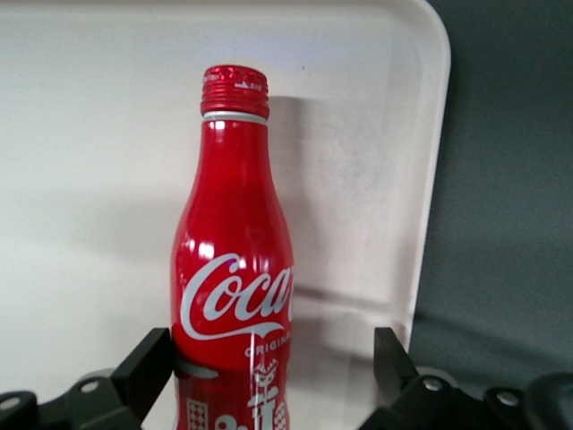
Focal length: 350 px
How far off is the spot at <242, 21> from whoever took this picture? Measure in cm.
17.8 centimeters.
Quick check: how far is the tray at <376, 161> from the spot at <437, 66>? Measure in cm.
5.2 centimeters.
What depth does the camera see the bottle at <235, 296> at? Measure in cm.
12.5 centimeters.
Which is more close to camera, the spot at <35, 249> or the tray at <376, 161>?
The tray at <376, 161>.
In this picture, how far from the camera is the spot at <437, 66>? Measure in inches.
6.4 inches.
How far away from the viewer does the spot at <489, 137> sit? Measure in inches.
6.4 inches.
